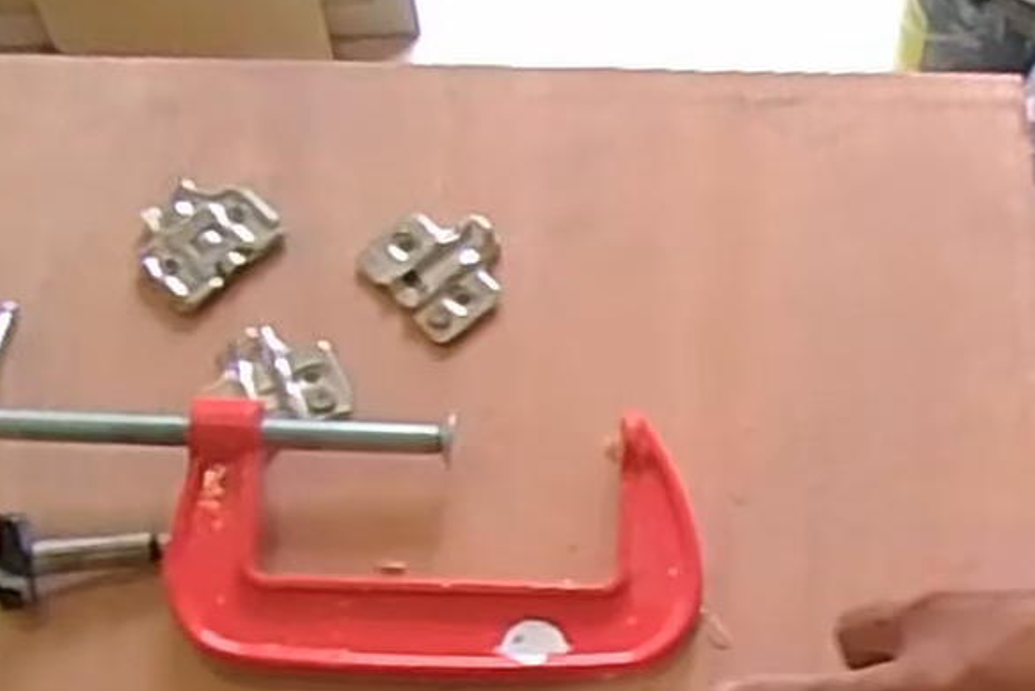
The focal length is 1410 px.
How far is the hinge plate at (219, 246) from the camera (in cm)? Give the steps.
Edge pixels: (147, 281), (259, 194)
Actual span ≈ 5.3 cm
Apparent span = √((259 - 147)² + (281 - 194)²) = 142 px
Depth = focal length · actual span / apparent span = 1410 · 5.3 / 142 = 52.6 cm
